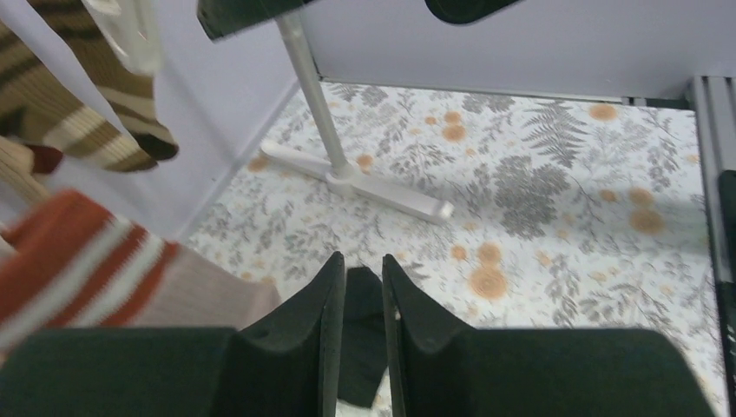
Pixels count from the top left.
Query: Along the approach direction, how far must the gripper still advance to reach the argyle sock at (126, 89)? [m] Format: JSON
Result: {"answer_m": 0.281}
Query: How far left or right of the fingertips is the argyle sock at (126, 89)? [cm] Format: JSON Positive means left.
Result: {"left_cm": 26.5}
